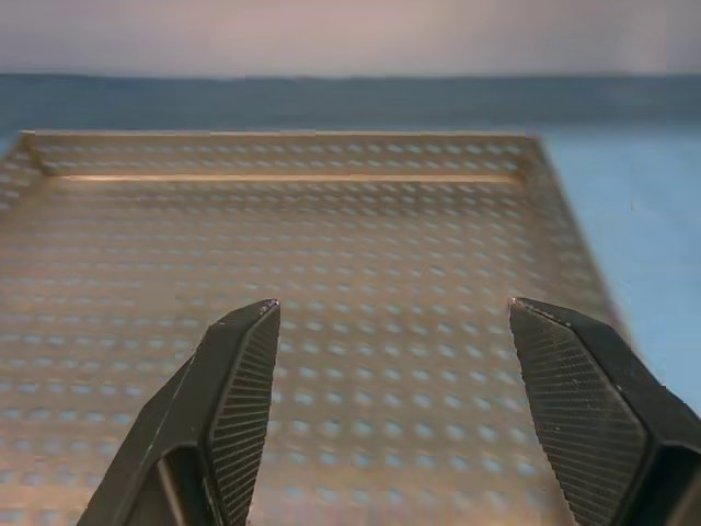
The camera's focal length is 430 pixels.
I'm trying to figure out if the point at (444,247) or the point at (238,435) is closer to the camera. Which?
A: the point at (444,247) B: the point at (238,435)
Answer:
B
Is the point at (469,399) farther from the camera than the point at (385,35)?
A: No B: Yes
Answer:
A
What margin of depth does the point at (405,419) have over the point at (99,507)?
A: 15.2 cm B: 23.9 cm
Answer:
A
